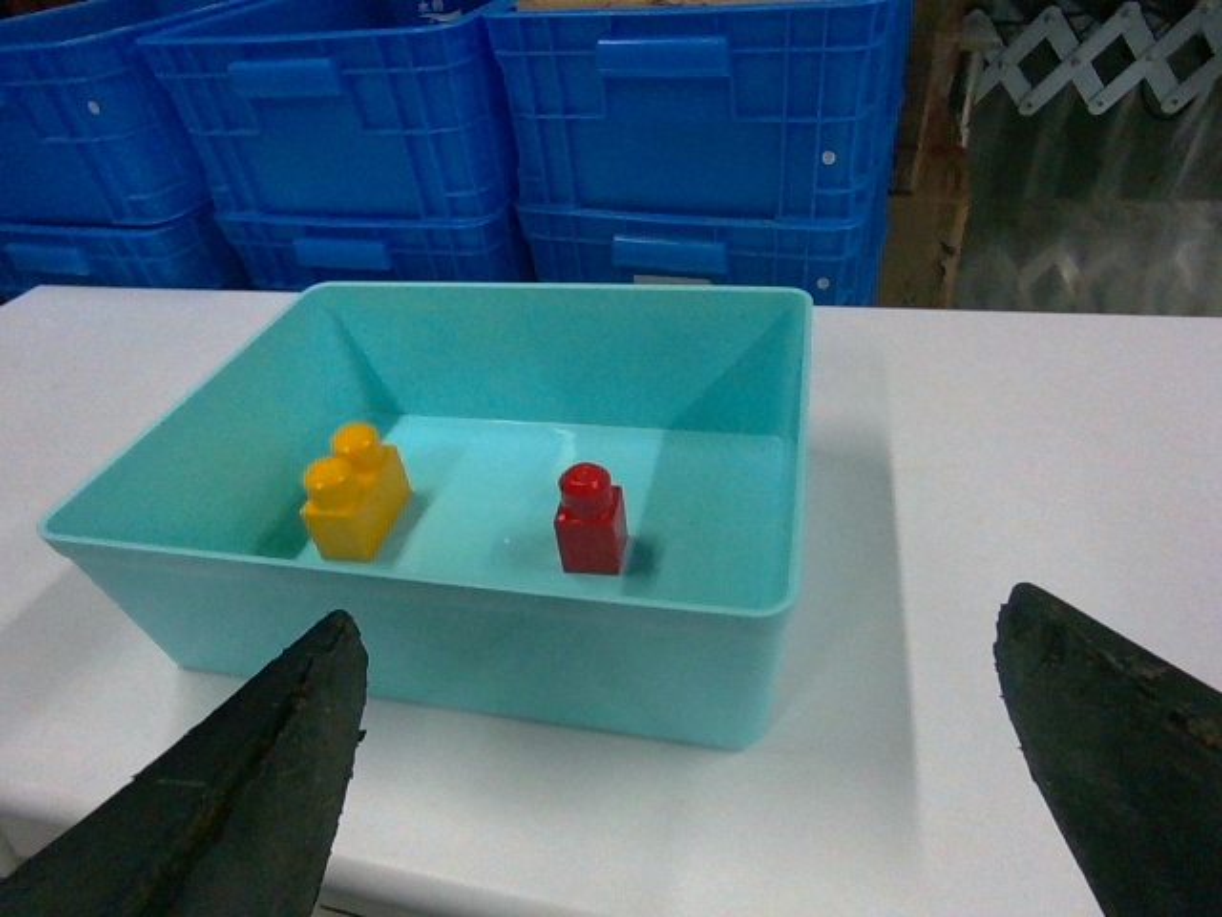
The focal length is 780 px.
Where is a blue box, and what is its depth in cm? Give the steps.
Position in the image: (319, 106)
Endpoints: (178, 109), (505, 109)
Apparent size = 505 - 178 = 327 px
Physical size: about 30.2 cm
Depth = focal length * physical size / apparent size = 780 * 30.2 / 327 = 72.0 cm
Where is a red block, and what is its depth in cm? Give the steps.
Position in the image: (592, 526)
Endpoints: (556, 518), (625, 518)
Apparent size = 625 - 556 = 69 px
Physical size: about 3.5 cm
Depth = focal length * physical size / apparent size = 780 * 3.5 / 69 = 39.6 cm
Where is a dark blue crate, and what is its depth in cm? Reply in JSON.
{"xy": [676, 109], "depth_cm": 60.2}
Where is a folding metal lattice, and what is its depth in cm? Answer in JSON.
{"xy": [1152, 52], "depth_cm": 118.2}
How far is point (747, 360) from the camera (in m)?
0.457
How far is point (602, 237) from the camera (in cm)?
69.4
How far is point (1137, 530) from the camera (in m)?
0.413
